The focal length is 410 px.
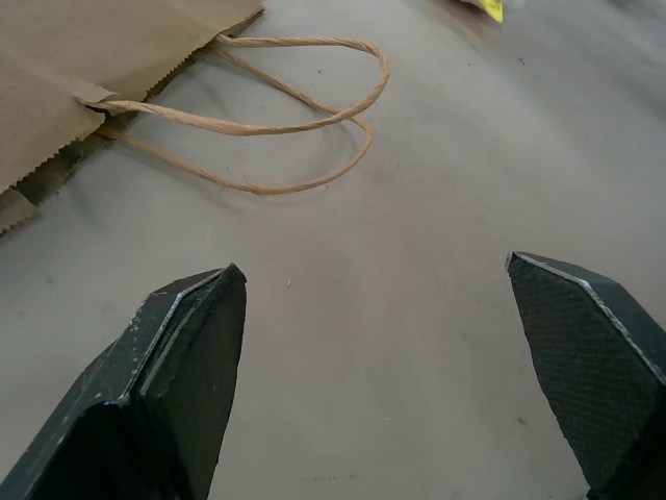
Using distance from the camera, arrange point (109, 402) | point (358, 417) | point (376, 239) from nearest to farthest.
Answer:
point (109, 402) → point (358, 417) → point (376, 239)

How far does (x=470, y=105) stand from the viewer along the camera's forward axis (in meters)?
0.239

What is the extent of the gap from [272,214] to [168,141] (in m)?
0.051

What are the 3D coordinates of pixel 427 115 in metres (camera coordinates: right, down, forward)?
(0.051, -0.073, 0.221)

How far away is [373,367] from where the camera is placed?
136 millimetres

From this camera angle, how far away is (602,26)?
0.370 metres

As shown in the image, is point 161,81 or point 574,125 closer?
point 161,81

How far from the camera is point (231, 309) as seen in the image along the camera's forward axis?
0.089 meters

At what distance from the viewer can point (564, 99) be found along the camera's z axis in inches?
10.90

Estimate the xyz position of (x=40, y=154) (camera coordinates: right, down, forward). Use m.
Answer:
(-0.097, -0.032, 0.135)

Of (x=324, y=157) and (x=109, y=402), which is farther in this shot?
(x=324, y=157)

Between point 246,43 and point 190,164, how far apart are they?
0.295 ft

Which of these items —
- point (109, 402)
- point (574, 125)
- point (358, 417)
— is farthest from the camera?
point (574, 125)

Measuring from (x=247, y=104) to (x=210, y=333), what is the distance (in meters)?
0.141

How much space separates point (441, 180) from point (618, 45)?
29.3cm

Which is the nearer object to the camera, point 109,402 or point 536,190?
point 109,402

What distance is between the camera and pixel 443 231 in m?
0.180

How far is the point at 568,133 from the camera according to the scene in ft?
0.833

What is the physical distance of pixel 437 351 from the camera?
5.71 inches

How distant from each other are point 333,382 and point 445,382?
0.128ft

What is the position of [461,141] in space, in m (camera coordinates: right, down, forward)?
(0.068, -0.058, 0.218)

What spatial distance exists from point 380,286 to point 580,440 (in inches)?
3.52

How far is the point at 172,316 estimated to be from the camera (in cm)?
6.8
